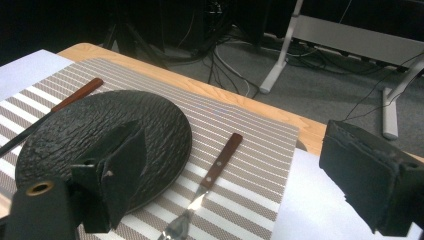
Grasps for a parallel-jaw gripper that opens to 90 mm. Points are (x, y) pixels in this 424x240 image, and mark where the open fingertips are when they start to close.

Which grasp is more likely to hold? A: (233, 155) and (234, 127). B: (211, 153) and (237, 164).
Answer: B

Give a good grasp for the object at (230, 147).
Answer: [[210, 156], [234, 169]]

